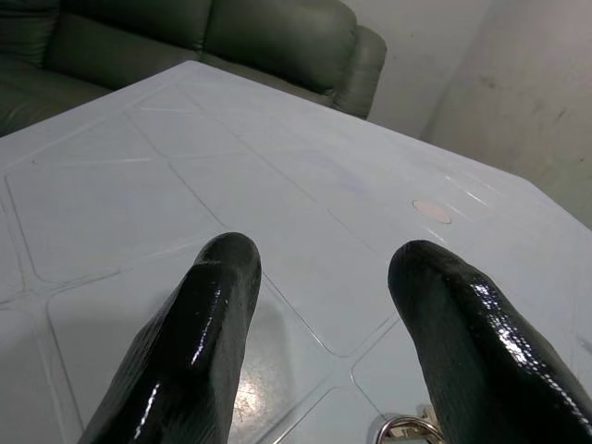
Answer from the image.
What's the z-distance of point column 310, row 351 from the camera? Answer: 19.2 centimetres
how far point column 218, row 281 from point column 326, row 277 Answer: 18.4 centimetres
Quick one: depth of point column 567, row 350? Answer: 27.9 centimetres
